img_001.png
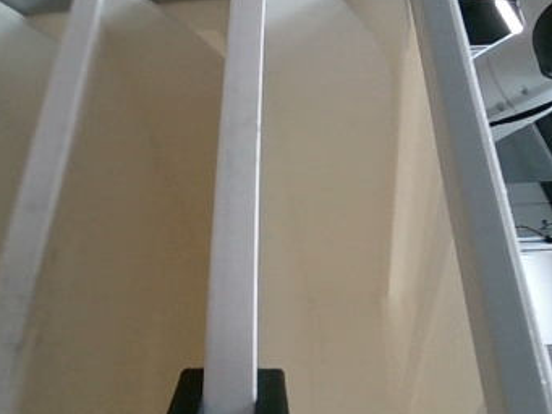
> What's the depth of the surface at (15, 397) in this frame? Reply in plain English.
In this image, the depth of the surface at (15, 397) is roughly 162 millimeters.
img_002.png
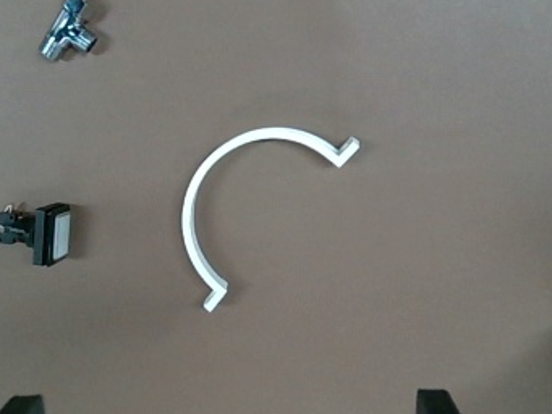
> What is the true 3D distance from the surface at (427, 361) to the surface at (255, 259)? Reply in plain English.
The segment joining the surface at (427, 361) and the surface at (255, 259) has a length of 188 millimeters.
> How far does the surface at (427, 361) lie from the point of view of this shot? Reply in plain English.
The camera depth at the surface at (427, 361) is 590 millimeters.
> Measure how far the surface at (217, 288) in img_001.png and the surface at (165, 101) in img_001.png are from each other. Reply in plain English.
Measured point to point, the surface at (217, 288) in img_001.png and the surface at (165, 101) in img_001.png are 136 millimeters apart.
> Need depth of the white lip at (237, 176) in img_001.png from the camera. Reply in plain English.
The white lip at (237, 176) in img_001.png sits 172 millimeters from the camera.
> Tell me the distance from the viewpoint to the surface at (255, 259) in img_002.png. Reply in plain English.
The distance from the camera to the surface at (255, 259) in img_002.png is 569 millimeters.
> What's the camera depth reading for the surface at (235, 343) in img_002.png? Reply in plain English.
The range from the camera to the surface at (235, 343) in img_002.png is 585 millimeters.
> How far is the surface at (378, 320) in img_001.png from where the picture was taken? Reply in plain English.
Measured from the camera, the surface at (378, 320) in img_001.png is 428 millimeters away.
